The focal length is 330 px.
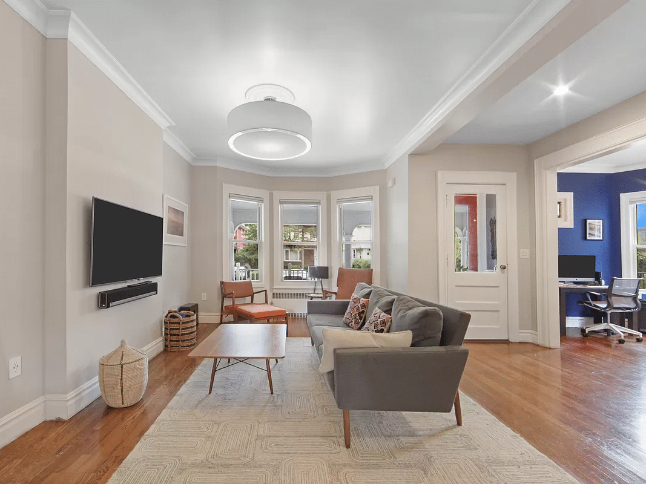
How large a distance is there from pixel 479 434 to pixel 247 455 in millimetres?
1443

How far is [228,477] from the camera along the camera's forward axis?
162cm

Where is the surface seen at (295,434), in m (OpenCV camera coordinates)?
(-0.18, 1.20, 2.04)

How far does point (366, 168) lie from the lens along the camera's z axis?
5657 millimetres

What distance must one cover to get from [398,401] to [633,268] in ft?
18.6

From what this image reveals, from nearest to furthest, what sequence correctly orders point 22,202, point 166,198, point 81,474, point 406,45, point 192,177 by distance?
point 81,474
point 22,202
point 406,45
point 166,198
point 192,177

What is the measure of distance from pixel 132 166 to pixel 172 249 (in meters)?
1.53

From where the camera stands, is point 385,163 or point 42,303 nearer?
point 42,303

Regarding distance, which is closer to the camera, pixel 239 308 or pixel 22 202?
pixel 22 202

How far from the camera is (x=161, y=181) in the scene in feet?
11.9

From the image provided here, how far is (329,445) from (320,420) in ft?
0.96

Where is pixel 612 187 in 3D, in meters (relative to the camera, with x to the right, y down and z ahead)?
(4.77, -0.91, 5.58)

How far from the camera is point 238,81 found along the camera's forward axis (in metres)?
2.89

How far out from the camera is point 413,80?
294cm

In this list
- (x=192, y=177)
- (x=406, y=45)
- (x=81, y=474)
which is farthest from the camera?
(x=192, y=177)

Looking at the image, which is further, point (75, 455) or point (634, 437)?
point (634, 437)

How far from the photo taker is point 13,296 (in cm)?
188

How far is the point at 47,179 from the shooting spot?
2126 millimetres

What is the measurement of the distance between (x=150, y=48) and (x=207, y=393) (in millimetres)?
2718

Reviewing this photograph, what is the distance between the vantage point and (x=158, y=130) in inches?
142

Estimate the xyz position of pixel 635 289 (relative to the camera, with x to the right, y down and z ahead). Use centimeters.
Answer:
(423, 64, 460)

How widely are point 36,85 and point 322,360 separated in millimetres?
2579

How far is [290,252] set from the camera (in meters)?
5.98
